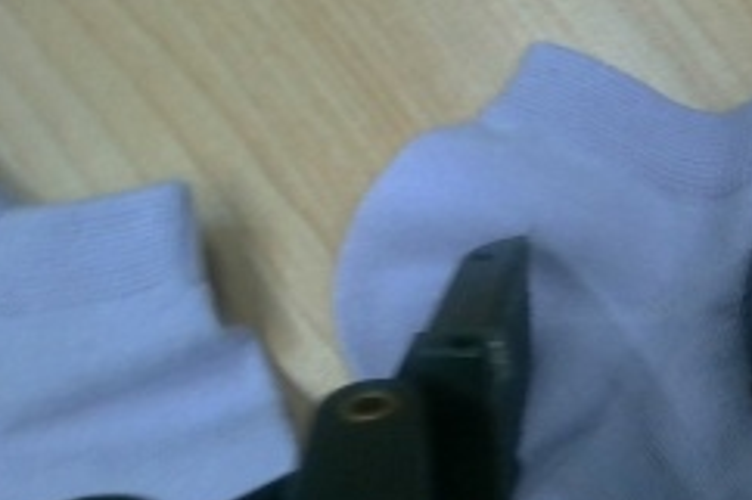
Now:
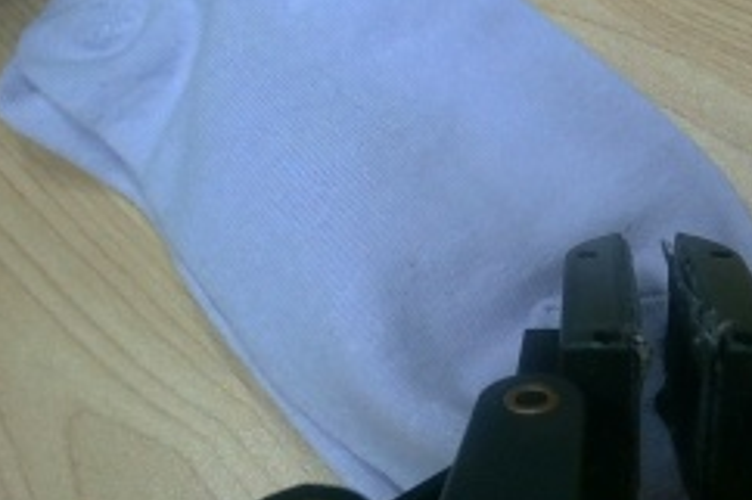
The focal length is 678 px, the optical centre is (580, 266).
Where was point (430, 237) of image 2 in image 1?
out of view
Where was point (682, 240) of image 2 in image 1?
on the gripper
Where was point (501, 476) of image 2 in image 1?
on the gripper
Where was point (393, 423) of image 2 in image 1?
out of view
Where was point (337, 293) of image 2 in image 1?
out of view
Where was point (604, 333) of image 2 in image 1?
on the gripper
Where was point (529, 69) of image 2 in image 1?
out of view
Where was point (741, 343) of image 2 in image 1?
on the gripper
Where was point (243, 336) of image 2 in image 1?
out of view
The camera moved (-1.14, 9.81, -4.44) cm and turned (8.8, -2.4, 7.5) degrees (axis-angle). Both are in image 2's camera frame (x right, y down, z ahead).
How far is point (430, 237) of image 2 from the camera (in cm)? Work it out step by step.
Same point in image 1: out of view, so can't triangulate
Depth by eye ≈ 10.3 cm
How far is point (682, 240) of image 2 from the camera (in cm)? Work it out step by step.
Same point in image 1: it moves with the camera, so can't triangulate
Depth by eye ≈ 9.4 cm
